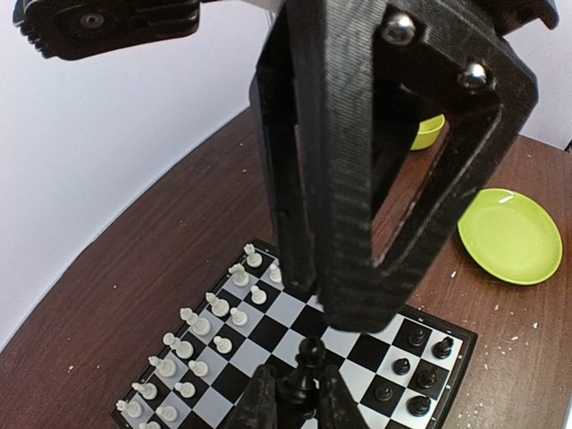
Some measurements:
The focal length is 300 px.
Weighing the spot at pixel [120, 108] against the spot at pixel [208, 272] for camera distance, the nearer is the spot at pixel [208, 272].
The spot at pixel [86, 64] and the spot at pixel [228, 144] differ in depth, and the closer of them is the spot at pixel [86, 64].
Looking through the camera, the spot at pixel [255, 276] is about 34 cm away.
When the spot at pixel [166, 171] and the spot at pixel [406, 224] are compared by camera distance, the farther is the spot at pixel [166, 171].
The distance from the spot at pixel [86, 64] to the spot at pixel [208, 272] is 40 cm.
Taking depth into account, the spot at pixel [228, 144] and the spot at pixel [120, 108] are 22 cm apart.
